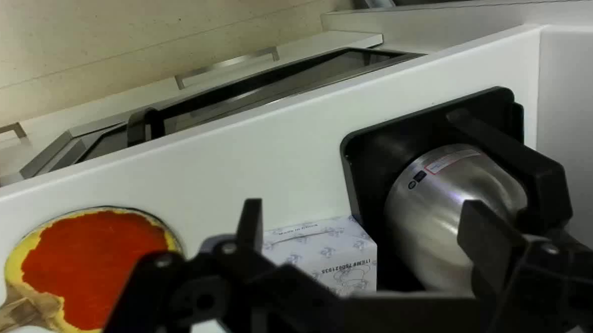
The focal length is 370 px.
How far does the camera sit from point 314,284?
0.090 meters

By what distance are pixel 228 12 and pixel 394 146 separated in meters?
0.913

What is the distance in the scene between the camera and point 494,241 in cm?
13.2

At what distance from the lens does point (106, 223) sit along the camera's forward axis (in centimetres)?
37.2

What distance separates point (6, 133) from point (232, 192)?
66.5 centimetres

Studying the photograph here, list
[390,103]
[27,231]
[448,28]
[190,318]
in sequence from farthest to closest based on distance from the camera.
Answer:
[448,28] → [390,103] → [27,231] → [190,318]

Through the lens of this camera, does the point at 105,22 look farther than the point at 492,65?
Yes

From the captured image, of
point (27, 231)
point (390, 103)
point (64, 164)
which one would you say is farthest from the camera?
point (64, 164)

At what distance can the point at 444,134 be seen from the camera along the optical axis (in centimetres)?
45.1

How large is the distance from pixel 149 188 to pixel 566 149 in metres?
0.518

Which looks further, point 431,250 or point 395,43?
point 395,43

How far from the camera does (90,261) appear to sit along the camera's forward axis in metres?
0.373

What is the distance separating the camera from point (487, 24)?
1.824ft

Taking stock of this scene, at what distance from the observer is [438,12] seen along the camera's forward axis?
655 millimetres

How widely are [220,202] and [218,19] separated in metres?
0.915

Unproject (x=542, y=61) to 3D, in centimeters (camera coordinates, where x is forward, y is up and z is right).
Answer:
(46.9, 13.2, 31.0)

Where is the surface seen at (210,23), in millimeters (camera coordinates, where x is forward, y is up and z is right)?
(1154, 449, -269)

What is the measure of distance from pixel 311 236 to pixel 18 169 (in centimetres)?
44.4

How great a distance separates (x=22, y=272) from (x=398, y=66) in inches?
18.13

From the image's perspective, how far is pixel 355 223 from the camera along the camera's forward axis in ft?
1.459

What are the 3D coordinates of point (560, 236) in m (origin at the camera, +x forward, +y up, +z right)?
(0.318, -0.060, 0.226)

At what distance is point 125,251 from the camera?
381 millimetres

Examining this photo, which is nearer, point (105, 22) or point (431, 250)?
point (431, 250)
